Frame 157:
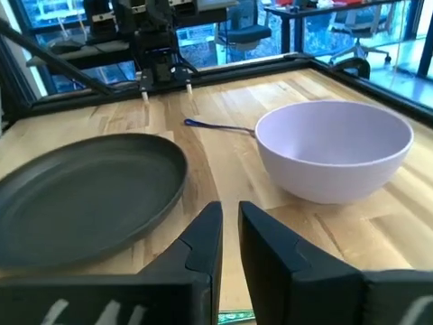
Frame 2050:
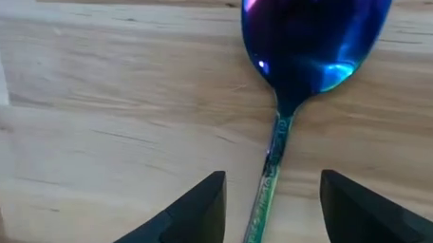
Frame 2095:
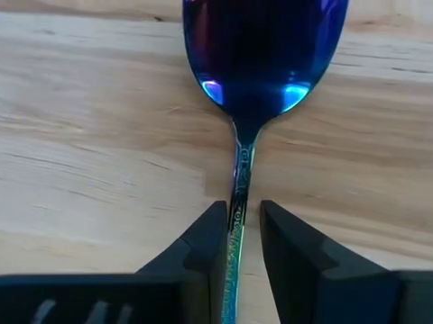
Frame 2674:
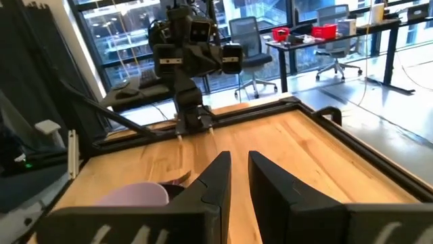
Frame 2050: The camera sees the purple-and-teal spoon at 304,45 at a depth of 10 centimetres.
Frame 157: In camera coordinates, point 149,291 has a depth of 3 centimetres.
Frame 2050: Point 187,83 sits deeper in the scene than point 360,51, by 3 centimetres.
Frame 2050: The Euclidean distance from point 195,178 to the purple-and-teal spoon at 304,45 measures 7 centimetres.
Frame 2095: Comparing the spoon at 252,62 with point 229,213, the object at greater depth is point 229,213.
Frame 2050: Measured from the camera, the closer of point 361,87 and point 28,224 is point 361,87.
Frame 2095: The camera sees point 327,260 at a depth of 6 centimetres.
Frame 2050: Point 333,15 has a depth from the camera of 10 centimetres.
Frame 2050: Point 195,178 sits 13 centimetres from the camera.
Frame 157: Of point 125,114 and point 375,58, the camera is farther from point 375,58.
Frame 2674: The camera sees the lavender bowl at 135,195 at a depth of 41 centimetres.
